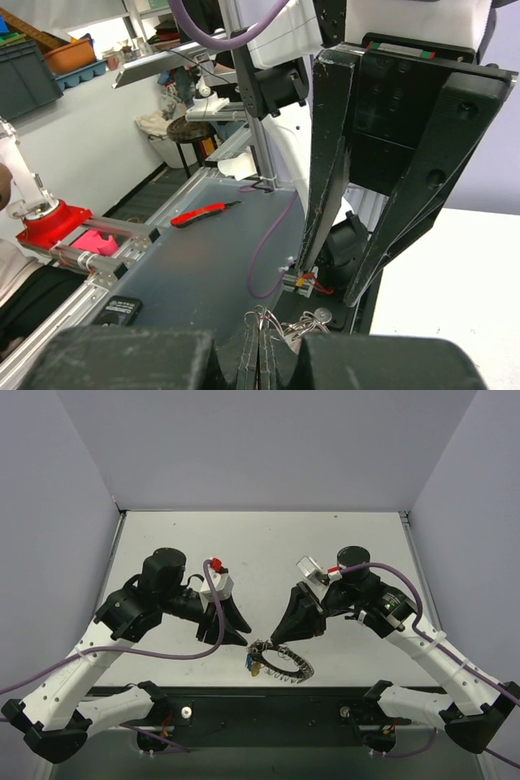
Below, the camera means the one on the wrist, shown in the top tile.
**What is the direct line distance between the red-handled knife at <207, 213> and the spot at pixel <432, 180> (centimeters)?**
Approx. 66.3 centimeters

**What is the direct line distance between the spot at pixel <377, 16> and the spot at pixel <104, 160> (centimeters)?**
Approx. 231.3 centimeters

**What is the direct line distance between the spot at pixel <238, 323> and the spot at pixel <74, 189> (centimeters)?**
Approx. 189.5 centimeters

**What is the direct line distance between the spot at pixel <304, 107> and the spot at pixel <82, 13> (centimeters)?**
Approx. 209.0 centimeters

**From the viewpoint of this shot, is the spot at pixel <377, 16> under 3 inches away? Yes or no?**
No

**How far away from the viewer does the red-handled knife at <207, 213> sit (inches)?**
Approx. 30.5 inches

